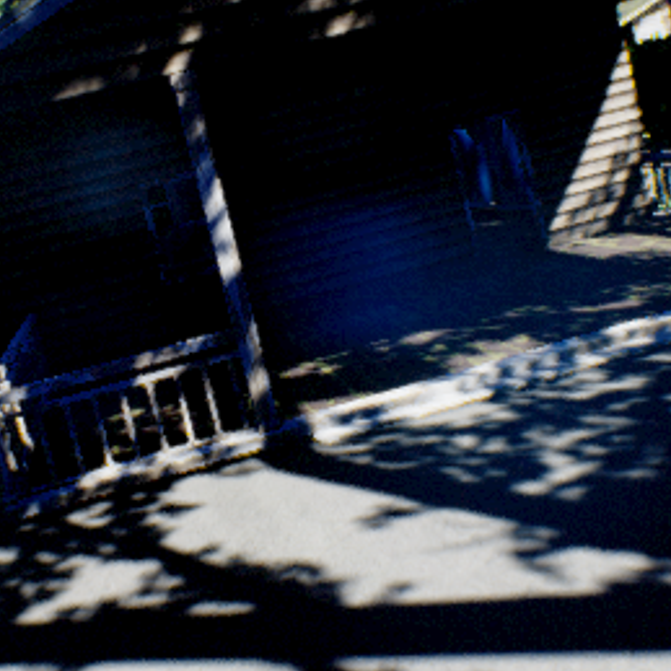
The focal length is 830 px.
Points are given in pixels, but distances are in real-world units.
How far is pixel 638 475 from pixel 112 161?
27.9 feet

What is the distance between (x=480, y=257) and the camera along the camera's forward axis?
1360cm

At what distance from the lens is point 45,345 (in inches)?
475

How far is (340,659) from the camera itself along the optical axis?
4.83 metres

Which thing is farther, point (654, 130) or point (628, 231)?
point (654, 130)

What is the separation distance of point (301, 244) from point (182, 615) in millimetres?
7959

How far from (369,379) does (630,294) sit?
11.0ft

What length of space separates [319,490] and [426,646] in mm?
2252

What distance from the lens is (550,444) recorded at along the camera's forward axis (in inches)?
273

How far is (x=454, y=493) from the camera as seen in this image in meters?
6.46

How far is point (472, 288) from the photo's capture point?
12.1 meters

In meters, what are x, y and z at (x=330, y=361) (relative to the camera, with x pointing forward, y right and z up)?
(10.09, -0.11, -0.25)

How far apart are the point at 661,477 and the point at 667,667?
76.5 inches

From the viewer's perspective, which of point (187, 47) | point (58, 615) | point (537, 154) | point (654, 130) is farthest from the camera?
point (654, 130)

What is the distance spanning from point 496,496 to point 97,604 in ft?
9.47

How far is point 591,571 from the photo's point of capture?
521cm

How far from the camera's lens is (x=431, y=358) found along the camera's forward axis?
30.7 feet

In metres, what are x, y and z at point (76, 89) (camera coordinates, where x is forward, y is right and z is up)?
(6.90, -2.30, 2.19)

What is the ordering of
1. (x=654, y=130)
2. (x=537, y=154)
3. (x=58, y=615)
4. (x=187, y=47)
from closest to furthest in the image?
1. (x=58, y=615)
2. (x=187, y=47)
3. (x=537, y=154)
4. (x=654, y=130)

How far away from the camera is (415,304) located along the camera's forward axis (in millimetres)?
11972

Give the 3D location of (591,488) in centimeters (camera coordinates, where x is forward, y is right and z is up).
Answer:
(614, 169, -98)

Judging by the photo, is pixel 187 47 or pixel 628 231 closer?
pixel 187 47
